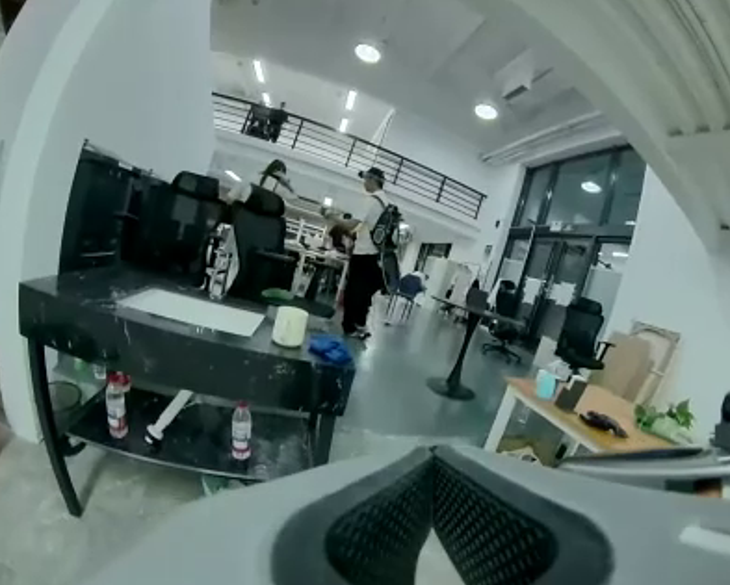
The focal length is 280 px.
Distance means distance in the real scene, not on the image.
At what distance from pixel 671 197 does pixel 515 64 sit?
3597mm

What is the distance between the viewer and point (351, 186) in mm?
6309

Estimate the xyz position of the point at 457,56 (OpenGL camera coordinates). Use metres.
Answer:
(1.544, 4.682, -4.426)

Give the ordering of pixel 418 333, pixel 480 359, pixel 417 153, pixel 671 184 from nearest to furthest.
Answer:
1. pixel 671 184
2. pixel 480 359
3. pixel 418 333
4. pixel 417 153

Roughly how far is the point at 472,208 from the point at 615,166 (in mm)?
3661

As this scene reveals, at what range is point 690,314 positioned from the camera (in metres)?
2.011

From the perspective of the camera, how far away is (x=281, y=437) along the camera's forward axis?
1099mm

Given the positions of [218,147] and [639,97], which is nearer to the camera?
[639,97]

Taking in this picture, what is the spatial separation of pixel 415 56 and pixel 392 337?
5.591m

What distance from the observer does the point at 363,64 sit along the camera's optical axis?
5.337 meters

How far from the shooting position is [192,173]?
1.888 metres

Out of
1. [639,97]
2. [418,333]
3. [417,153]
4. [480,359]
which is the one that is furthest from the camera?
[417,153]

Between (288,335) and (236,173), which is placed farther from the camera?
(236,173)

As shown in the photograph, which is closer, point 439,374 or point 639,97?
point 639,97

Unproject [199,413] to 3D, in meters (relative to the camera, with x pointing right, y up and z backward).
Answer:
(-0.723, -0.492, -1.100)

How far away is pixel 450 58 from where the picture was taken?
4.553 m

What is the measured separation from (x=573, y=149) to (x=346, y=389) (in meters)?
6.573

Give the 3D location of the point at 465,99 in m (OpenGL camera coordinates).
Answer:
(2.063, 4.486, -5.476)

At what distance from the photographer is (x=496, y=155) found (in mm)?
6357

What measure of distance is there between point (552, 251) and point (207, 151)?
6.255m

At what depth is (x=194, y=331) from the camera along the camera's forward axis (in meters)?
0.689

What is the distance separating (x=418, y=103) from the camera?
598.9cm

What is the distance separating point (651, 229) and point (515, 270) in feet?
10.453
